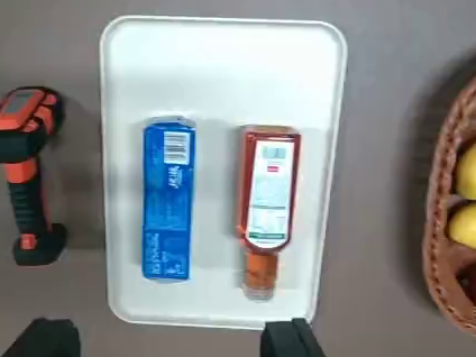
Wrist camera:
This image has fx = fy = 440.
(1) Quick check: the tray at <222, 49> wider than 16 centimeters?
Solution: Yes.
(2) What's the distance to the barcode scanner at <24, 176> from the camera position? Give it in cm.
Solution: 45.3 centimeters.
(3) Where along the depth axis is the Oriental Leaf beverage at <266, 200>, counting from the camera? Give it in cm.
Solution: 45.9 centimeters.
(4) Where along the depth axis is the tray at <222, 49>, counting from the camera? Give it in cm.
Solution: 47.4 centimeters.
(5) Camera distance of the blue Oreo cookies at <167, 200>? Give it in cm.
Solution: 46.9 centimeters.
